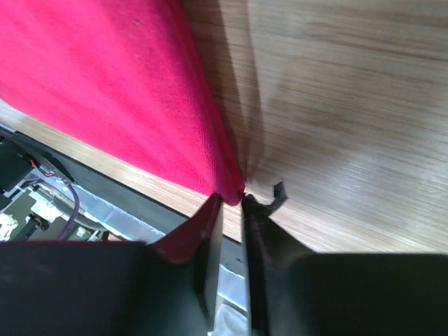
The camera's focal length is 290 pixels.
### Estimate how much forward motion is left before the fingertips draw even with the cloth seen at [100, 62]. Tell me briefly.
About 0.017 meters along the axis.

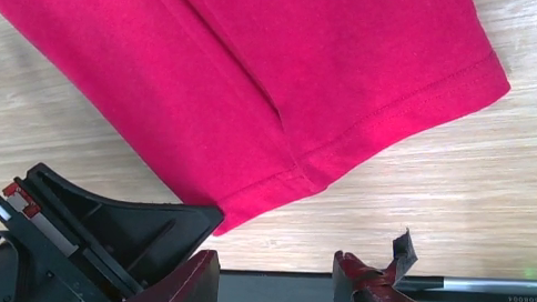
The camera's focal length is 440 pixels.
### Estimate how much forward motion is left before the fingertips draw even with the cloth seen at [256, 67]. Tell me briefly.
About 0.128 meters along the axis.

